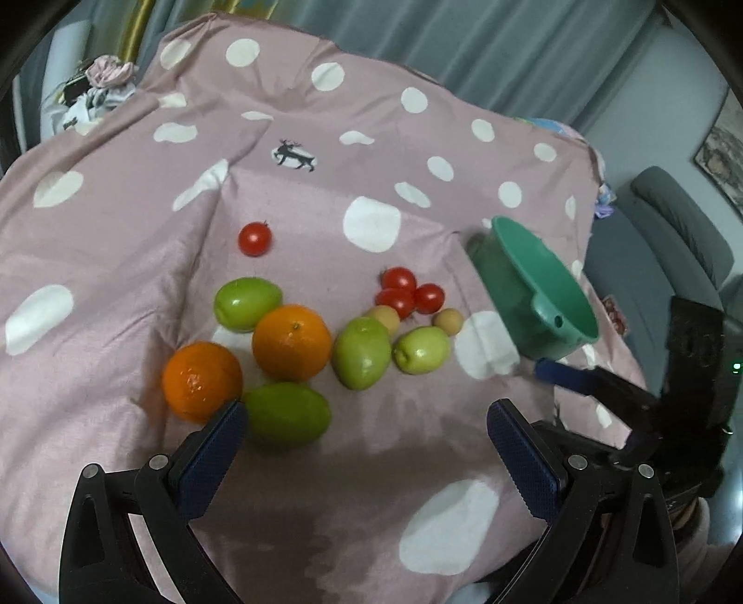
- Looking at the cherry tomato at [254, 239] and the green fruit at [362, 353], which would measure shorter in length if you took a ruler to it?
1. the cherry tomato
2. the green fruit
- 1
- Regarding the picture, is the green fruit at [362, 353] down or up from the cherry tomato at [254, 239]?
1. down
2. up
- 1
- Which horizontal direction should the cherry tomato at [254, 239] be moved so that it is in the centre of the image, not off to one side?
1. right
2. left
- 1
